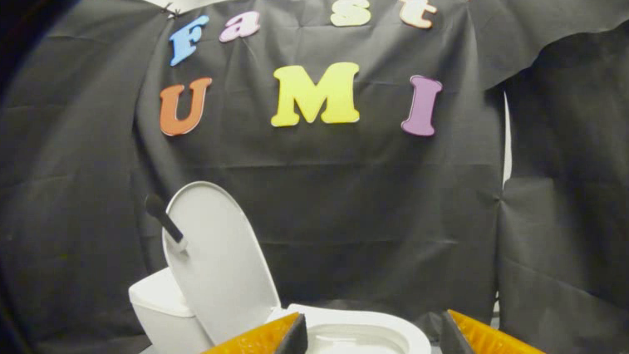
i need the depth for the point at (292, 142) -> 4.1 feet
What's the z-distance of the point at (316, 34) from the camera? -> 4.0 feet
Depth-wise, how much farther is the point at (293, 273) than the point at (536, 184)? -> 2.0 feet
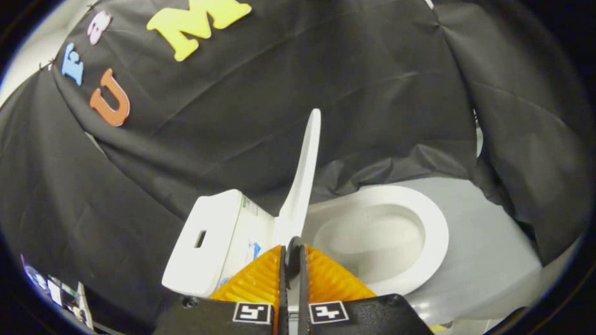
i need the depth for the tank @ (206, 238) -> 1.6 feet
What's the z-distance of the point at (320, 70) from the camera? -> 2.6 feet
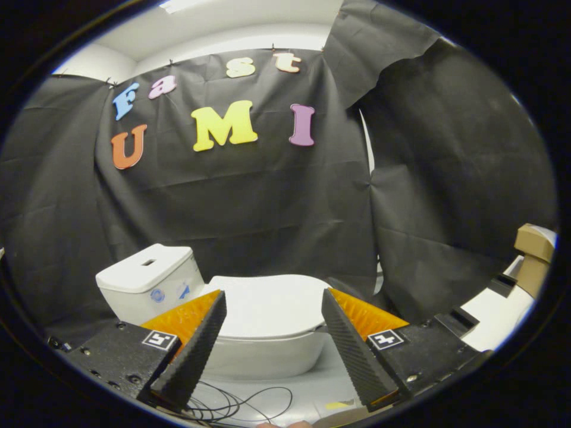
i need the depth for the point at (238, 230) -> 4.0 feet
What's the z-distance of the point at (237, 307) from the camera? -> 1.7 feet
